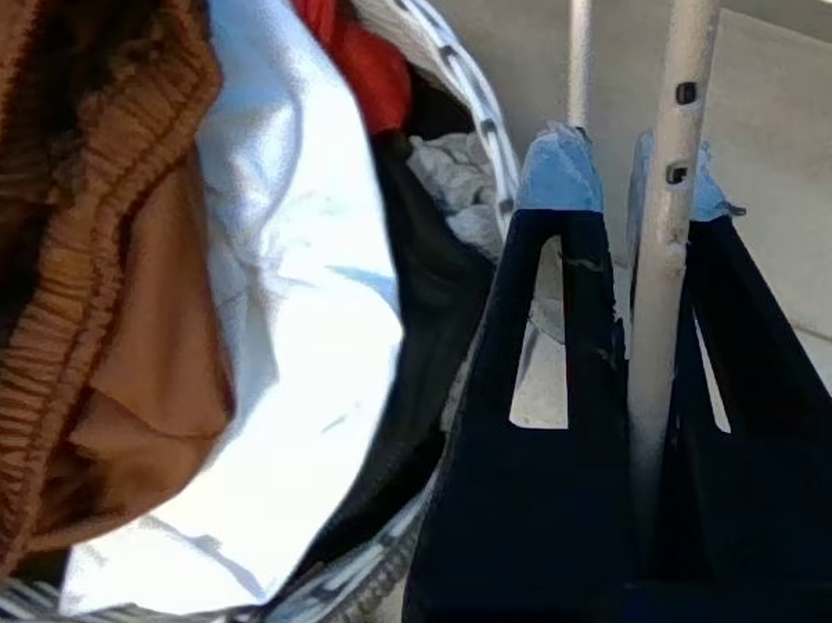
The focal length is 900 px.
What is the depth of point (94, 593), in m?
0.414
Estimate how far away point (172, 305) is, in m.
0.339
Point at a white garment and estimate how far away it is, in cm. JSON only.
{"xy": [204, 558], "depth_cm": 40.4}
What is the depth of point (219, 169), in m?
0.393
